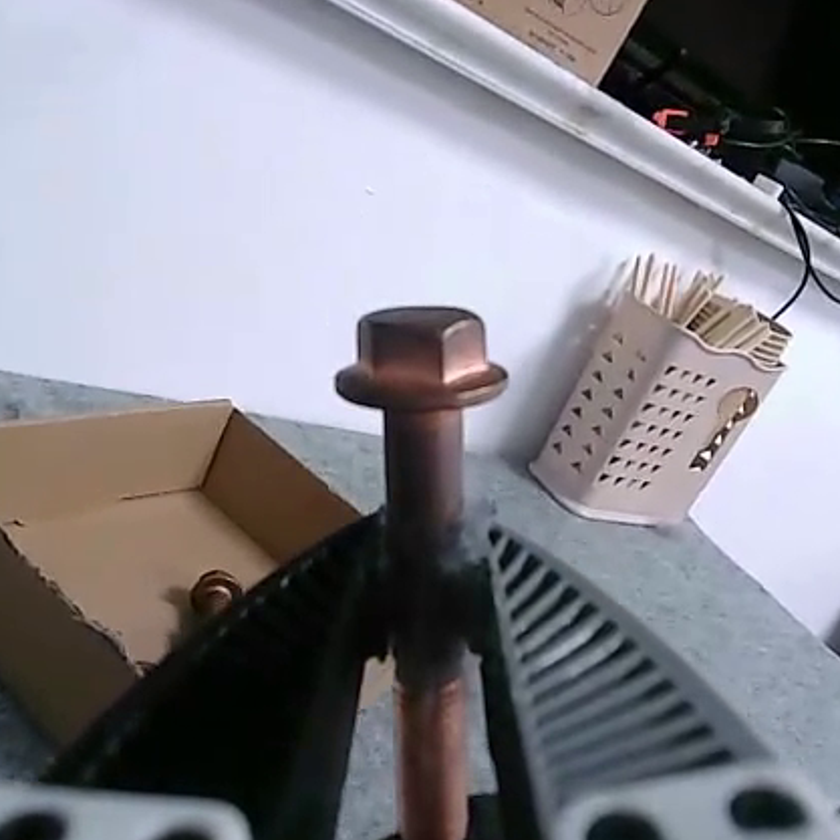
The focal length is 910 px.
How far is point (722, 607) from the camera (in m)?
0.637
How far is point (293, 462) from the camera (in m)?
0.424
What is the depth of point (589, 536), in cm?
63.6
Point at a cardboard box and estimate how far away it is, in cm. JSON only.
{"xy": [61, 536], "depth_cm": 37.4}
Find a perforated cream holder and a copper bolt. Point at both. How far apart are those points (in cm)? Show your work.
Perforated cream holder: at (661, 403), depth ≈ 64.1 cm
Copper bolt: at (218, 587), depth ≈ 36.9 cm
Gap across the image ≈ 25.2 cm
Depth gap = 64.1 - 36.9 = 27.2 cm
Distance = sqrt(gap across the image^2 + depth gap^2) = sqrt(25.2^2 + 27.2^2) = 37.1 cm
